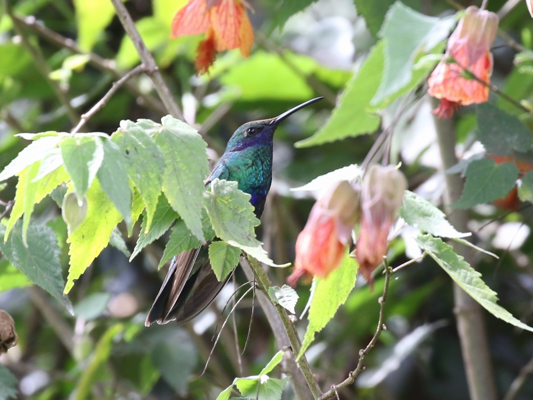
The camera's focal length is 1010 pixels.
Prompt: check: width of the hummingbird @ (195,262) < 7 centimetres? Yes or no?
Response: yes

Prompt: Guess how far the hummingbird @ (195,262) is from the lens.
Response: 53.0 centimetres

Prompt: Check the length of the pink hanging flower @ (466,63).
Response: 5.2 centimetres

